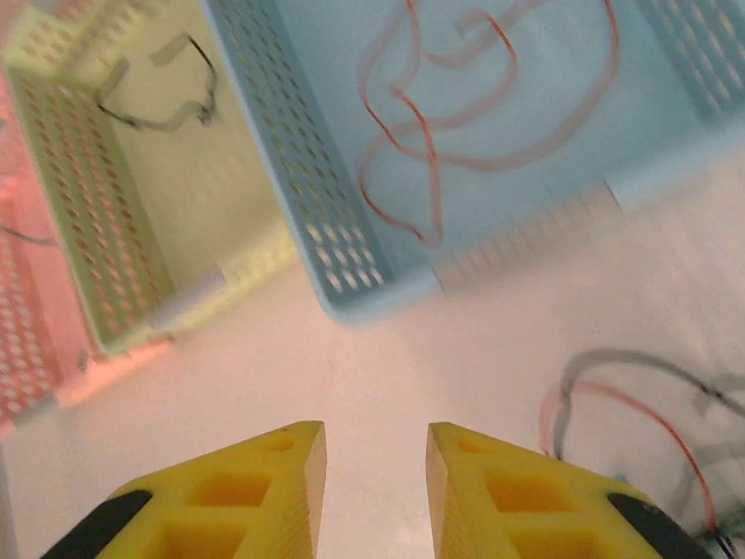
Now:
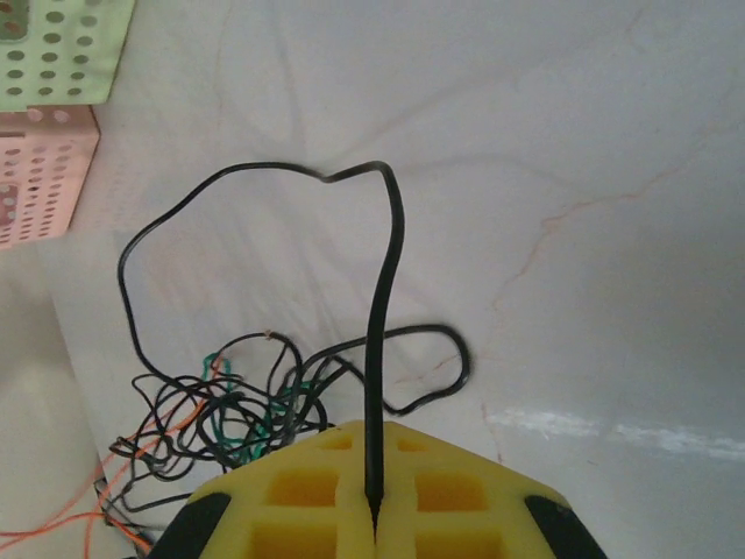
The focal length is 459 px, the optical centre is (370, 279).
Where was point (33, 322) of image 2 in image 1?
out of view
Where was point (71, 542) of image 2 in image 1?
out of view
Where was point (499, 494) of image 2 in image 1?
on the gripper
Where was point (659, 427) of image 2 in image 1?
out of view
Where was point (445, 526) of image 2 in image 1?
on the gripper
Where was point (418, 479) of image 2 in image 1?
on the gripper
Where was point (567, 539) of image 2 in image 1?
on the gripper
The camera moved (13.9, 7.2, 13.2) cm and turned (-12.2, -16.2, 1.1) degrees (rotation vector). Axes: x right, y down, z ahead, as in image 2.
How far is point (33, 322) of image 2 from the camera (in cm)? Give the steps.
In image 1: out of view, so can't triangulate
Depth by eye ~ 68.3 cm
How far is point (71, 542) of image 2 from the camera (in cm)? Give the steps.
In image 1: out of view, so can't triangulate
Depth by eye ~ 69.0 cm
